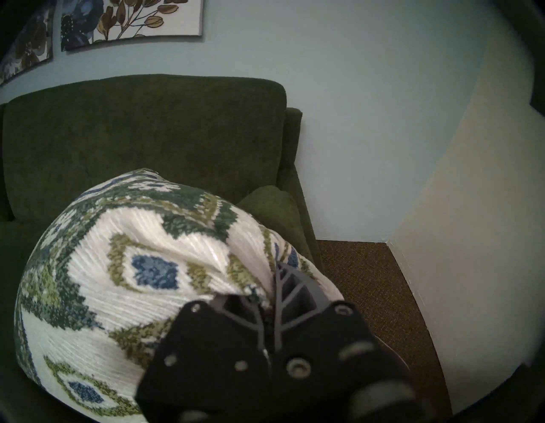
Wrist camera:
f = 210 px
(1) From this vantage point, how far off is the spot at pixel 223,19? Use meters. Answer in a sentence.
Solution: Relative to the camera, the spot at pixel 223,19 sits at a depth of 0.608 m.
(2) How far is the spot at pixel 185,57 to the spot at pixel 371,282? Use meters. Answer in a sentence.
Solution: The distance from the spot at pixel 185,57 to the spot at pixel 371,282 is 1.455 m.
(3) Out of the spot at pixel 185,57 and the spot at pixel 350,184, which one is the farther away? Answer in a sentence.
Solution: Comparing the spot at pixel 350,184 and the spot at pixel 185,57, the more distant object is the spot at pixel 350,184.
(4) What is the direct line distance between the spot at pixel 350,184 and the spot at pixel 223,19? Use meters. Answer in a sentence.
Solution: The distance of the spot at pixel 350,184 from the spot at pixel 223,19 is about 0.929 m.
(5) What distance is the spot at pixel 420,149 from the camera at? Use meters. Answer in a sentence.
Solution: In this image, the depth of the spot at pixel 420,149 is roughly 0.962 m.
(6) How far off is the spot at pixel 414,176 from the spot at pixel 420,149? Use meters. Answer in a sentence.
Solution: In the real scene, the spot at pixel 420,149 and the spot at pixel 414,176 are separated by 0.171 m, point to point.
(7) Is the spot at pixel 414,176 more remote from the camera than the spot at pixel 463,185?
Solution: yes
